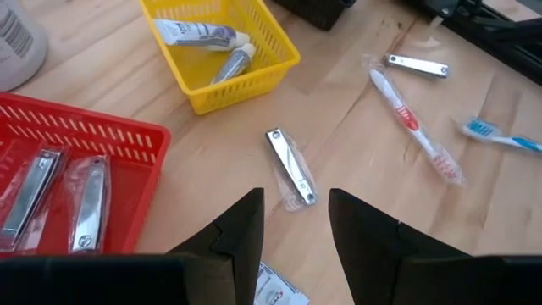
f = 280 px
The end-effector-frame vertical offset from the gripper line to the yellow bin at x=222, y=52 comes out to 2.3 inches up.
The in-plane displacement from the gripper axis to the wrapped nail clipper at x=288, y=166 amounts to 0.1 inches to the right and 1.7 inches down.
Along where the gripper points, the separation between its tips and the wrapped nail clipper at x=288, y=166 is 5.6 inches.
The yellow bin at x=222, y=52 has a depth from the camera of 12.0 inches.
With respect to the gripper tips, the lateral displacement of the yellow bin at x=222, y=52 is 2.7 inches to the left.
